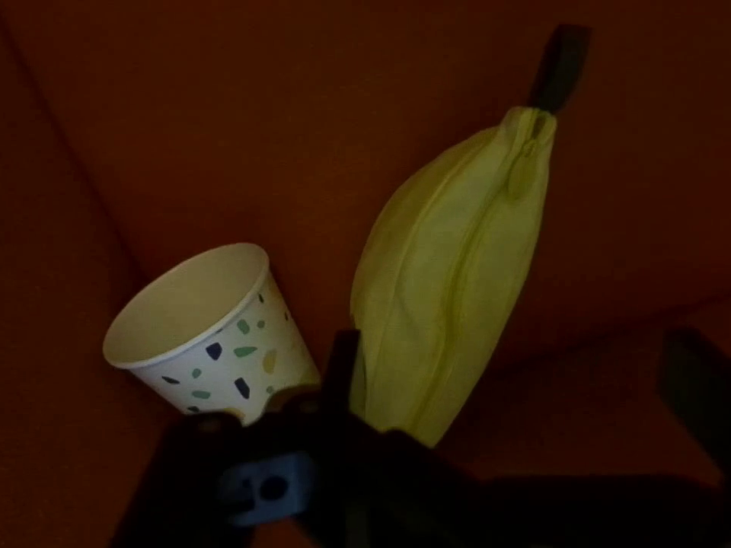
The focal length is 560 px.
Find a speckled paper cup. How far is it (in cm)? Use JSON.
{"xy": [202, 336], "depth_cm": 25.5}
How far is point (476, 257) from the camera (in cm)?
26.1
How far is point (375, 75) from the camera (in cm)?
29.4
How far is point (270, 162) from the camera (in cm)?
30.6
